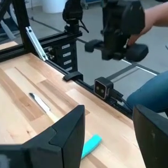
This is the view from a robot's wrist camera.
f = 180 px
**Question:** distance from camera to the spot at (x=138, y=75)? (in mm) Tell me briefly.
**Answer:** Somewhere near 2126mm.

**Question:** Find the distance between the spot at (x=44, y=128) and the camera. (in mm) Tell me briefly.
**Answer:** It's 412mm away.

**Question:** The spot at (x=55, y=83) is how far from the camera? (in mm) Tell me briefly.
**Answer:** That's 564mm.

